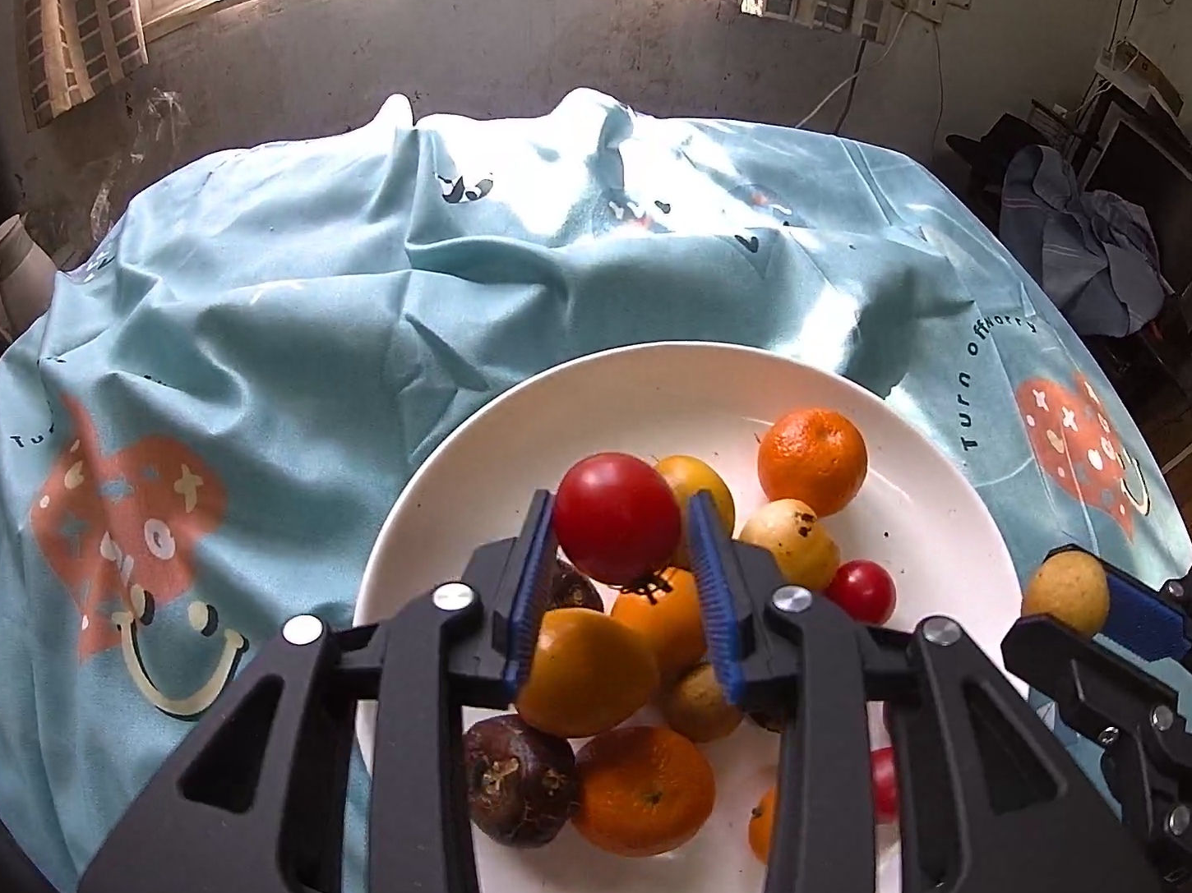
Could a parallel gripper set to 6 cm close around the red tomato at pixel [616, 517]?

yes

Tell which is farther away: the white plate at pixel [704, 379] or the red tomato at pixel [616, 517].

white plate

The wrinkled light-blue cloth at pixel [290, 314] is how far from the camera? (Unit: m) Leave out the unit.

0.193

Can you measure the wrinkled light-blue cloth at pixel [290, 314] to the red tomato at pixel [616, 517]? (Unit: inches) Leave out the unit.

7.2

